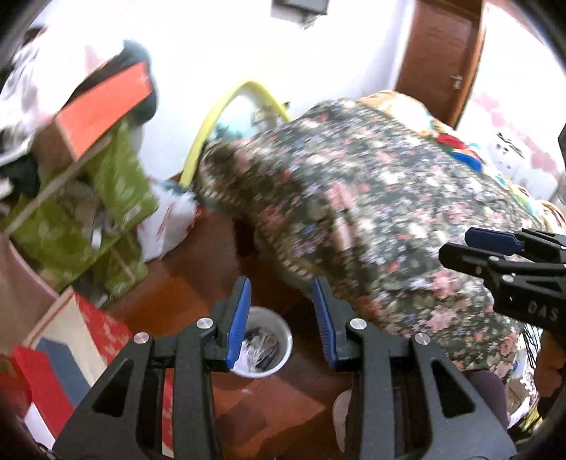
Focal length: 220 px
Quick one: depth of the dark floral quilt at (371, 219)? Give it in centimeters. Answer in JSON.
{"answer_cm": 37.2}

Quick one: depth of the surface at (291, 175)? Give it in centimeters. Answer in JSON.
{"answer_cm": 39.4}

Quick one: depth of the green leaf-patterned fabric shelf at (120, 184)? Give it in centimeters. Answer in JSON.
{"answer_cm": 38.9}

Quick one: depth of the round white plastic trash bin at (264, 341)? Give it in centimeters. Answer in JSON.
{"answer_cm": 59.6}

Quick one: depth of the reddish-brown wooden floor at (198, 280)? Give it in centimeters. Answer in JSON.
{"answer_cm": 74.3}

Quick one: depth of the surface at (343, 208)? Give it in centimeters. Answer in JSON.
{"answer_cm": 36.9}

